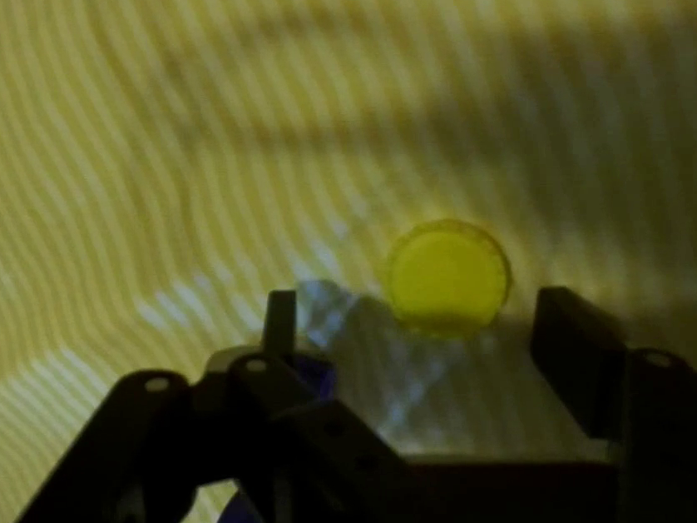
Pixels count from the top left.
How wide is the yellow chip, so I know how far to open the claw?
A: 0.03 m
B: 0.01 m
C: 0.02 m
A
